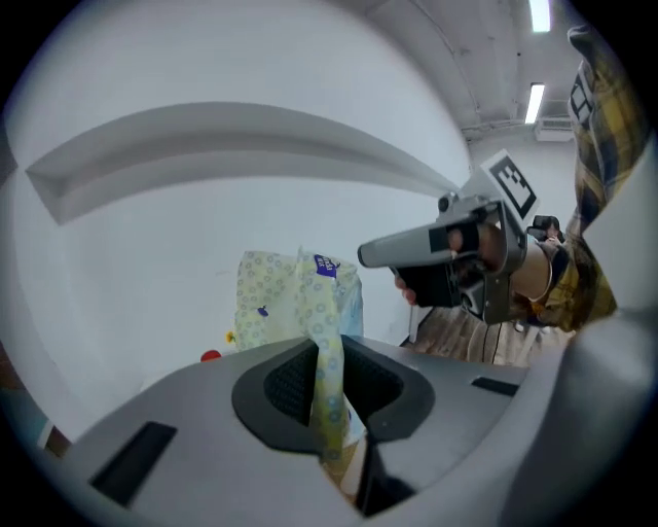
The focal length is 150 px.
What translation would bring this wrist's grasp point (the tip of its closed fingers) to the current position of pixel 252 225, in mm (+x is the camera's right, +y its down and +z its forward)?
(-255, -167, 355)

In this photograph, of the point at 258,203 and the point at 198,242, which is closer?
the point at 198,242

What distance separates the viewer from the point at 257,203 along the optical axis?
463mm

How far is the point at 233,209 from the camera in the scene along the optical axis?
42.3 cm

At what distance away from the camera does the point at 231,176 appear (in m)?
0.401

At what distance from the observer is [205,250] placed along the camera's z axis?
0.389 meters

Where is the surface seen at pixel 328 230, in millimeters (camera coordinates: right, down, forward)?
(-3, -130, 642)

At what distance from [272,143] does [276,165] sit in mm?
83

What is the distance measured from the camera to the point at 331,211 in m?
0.640

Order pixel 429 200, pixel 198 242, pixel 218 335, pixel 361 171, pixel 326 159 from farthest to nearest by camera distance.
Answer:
pixel 429 200, pixel 361 171, pixel 326 159, pixel 218 335, pixel 198 242

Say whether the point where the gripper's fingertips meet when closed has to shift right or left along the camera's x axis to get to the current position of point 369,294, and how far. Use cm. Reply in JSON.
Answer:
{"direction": "right", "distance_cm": 21.9}

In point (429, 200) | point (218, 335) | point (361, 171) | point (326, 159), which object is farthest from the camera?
point (429, 200)

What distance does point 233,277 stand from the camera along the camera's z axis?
1.473 feet

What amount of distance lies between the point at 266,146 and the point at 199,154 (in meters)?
0.219

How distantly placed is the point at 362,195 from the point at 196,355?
3.161 feet

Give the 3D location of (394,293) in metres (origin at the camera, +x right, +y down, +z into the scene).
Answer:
(0.445, 0.225, 1.004)

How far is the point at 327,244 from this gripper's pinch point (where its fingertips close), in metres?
0.553

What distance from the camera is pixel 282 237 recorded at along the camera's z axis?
53.0 cm

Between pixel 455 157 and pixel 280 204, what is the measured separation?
7.472 ft

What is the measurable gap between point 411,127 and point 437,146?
0.540 meters

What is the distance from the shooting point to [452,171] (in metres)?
1.285

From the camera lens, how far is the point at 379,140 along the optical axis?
1.790 feet

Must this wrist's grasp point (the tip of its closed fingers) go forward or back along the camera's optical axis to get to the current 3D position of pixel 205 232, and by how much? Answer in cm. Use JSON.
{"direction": "forward", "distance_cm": 27.3}

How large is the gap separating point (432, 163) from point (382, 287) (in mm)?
968

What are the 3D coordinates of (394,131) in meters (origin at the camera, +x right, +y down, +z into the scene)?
(0.314, -0.628, 0.588)

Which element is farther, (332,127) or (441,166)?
(441,166)
